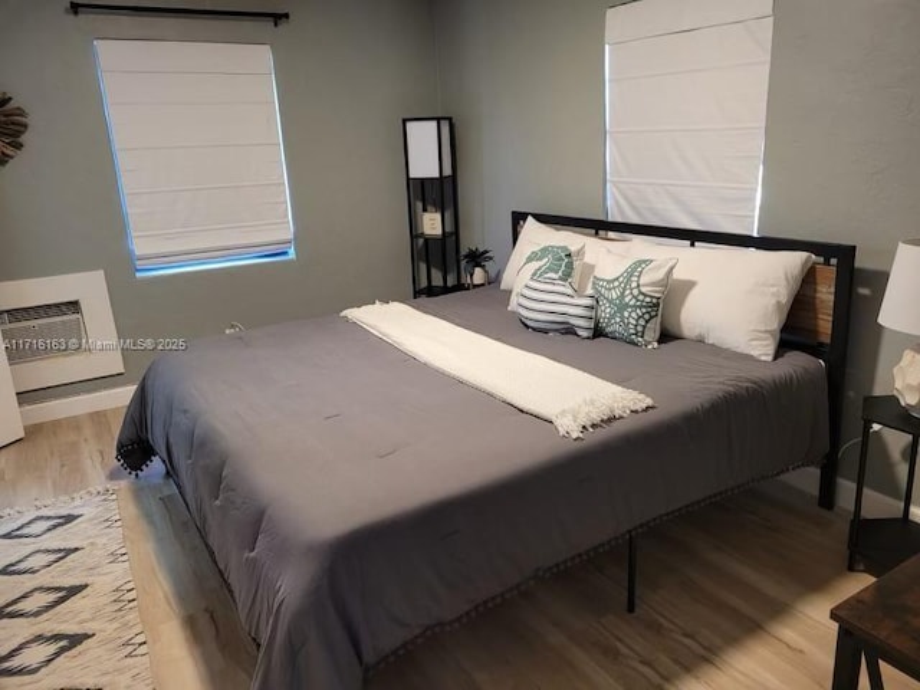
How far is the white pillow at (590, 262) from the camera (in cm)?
304.1
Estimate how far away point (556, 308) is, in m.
2.814
